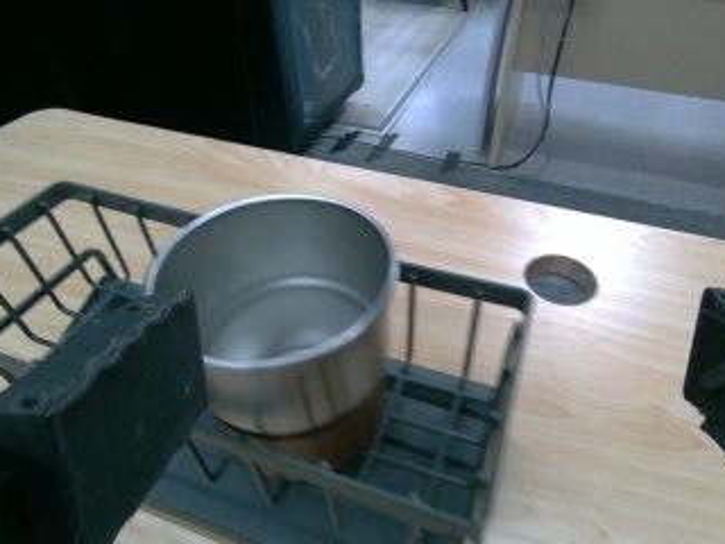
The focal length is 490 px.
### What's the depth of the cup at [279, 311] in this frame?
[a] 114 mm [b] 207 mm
[b] 207 mm

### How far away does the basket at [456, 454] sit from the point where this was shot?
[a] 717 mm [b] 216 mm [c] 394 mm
[b] 216 mm

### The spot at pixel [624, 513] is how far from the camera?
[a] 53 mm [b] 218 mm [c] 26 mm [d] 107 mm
[b] 218 mm

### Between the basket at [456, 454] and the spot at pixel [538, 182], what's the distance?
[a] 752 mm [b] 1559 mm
[b] 1559 mm

